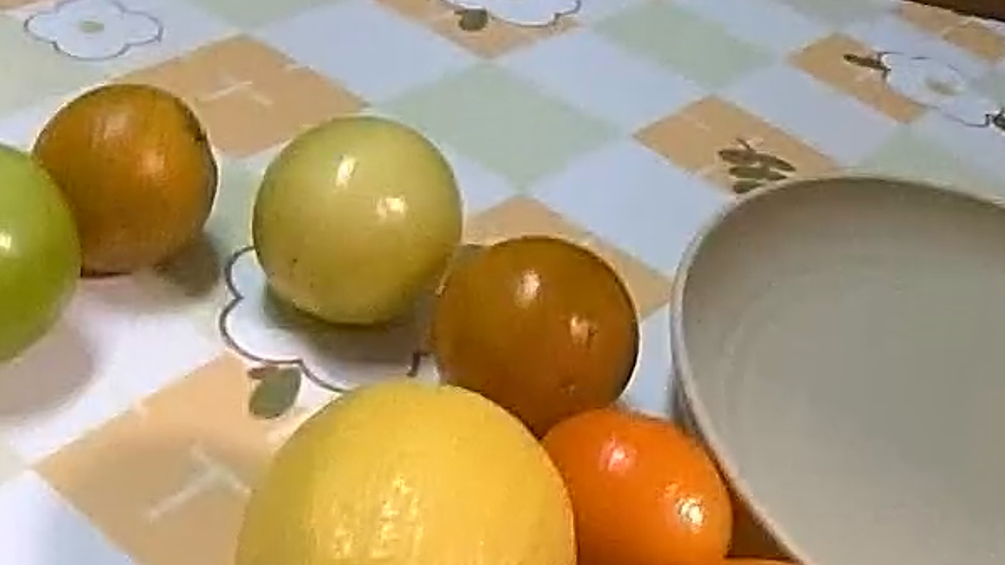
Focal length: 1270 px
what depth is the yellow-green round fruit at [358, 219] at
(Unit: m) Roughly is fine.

About 0.26 metres

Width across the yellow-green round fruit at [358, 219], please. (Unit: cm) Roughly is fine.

About 4 centimetres

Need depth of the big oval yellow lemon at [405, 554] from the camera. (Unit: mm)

About 183 millimetres

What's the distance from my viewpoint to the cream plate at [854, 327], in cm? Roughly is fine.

About 33 centimetres

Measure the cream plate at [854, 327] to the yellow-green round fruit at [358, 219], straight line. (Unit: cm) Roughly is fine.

About 14 centimetres

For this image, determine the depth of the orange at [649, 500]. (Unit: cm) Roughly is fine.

About 23 centimetres

